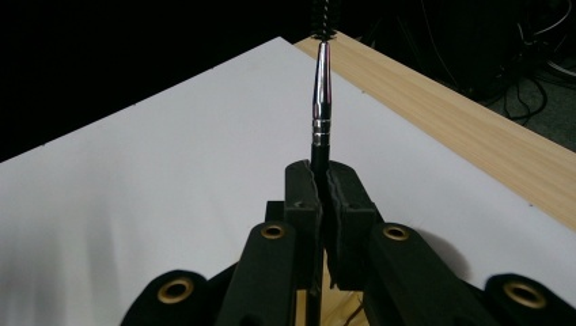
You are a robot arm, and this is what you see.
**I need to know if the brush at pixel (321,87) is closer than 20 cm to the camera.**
Yes

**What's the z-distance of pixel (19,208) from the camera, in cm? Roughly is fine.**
33 cm

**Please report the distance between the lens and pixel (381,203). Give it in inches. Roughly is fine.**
10 in

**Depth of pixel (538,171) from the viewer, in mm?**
276 mm

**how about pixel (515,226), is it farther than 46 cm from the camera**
No

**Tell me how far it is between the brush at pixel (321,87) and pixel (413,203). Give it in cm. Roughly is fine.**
19 cm

